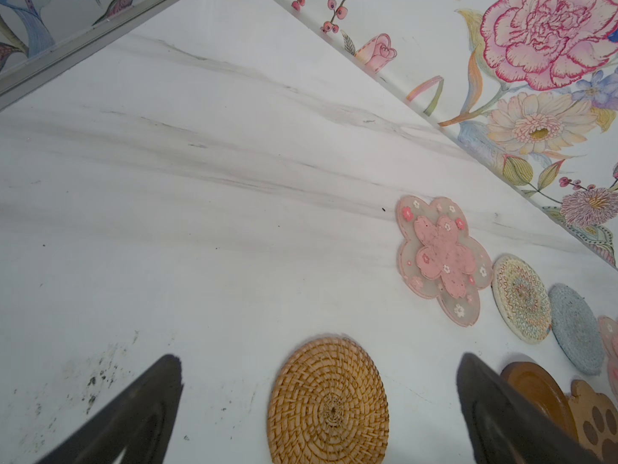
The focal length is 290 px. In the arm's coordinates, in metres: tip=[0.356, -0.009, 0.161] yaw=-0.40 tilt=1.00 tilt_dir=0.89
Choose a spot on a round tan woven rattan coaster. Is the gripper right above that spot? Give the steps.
Round tan woven rattan coaster: pixel (328, 415)
Spot straight below the gripper: (238, 370)
Error right in the picture ~ 0.074 m
Error up in the picture ~ -0.031 m
Picture right, in the arm's axes = (cos(yaw), sin(yaw)) = (cos(-0.40), sin(-0.40)) = (0.921, -0.389)
Picture up, in the arm's axes = (-sin(yaw), cos(yaw)) = (0.389, 0.921)
Move = error right * picture right + error up * picture up = 0.074 * (0.921, -0.389) + (-0.031) * (0.389, 0.921) = (0.056, -0.057) m
Goal = tip + move = (0.356, -0.009) + (0.056, -0.057) = (0.412, -0.066) m
Length of the move = sqrt(0.056**2 + (-0.057)**2) = 0.080 m
Lined up (within 0.02 m)? 0.080 >= 0.02, so no
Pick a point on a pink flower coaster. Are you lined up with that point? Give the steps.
Pink flower coaster: pixel (444, 263)
Spot straight below the gripper: (238, 370)
Error right in the picture ~ 0.232 m
Error up in the picture ~ 0.104 m
Picture right, in the arm's axes = (cos(yaw), sin(yaw)) = (cos(-0.40), sin(-0.40)) = (0.921, -0.389)
Picture up, in the arm's axes = (-sin(yaw), cos(yaw)) = (0.389, 0.921)
Move = error right * picture right + error up * picture up = 0.232 * (0.921, -0.389) + 0.104 * (0.389, 0.921) = (0.254, 0.006) m
Goal = tip + move = (0.356, -0.009) + (0.254, 0.006) = (0.610, -0.003) m
Length of the move = sqrt(0.254**2 + 0.006**2) = 0.254 m
Lined up (within 0.02 m)? 0.254 >= 0.02, so no
